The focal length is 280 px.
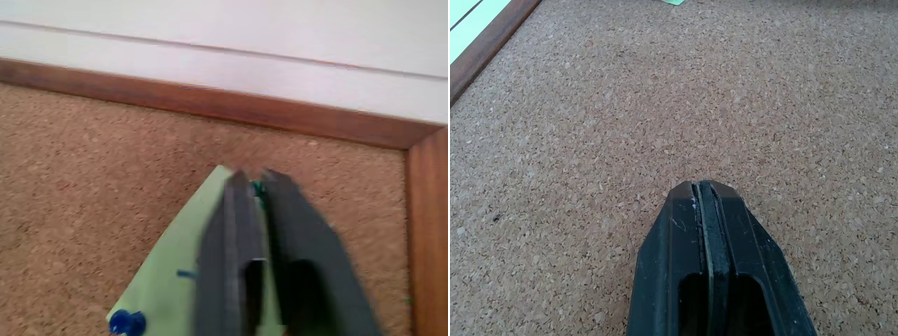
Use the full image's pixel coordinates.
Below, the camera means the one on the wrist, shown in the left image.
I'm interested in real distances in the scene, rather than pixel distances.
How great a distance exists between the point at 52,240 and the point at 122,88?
0.266ft

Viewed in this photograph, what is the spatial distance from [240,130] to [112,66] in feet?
0.321

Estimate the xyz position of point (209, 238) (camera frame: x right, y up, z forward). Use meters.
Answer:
(-0.003, -0.018, 0.069)

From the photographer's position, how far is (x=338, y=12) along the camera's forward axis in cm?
18.4

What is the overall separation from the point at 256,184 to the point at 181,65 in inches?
4.17

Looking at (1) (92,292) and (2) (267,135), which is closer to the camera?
(1) (92,292)

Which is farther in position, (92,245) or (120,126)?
(120,126)

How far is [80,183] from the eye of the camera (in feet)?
0.398

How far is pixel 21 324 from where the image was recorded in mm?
95

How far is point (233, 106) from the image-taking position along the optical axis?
5.28 inches

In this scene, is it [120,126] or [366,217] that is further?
[120,126]

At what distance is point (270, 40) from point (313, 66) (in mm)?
34

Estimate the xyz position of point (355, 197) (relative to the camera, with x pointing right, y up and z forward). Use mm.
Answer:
(54, -12, 109)

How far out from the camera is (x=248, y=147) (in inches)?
4.91

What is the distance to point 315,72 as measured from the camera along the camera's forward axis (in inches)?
6.20

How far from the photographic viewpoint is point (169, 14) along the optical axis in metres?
0.194

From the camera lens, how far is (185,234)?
0.346 feet
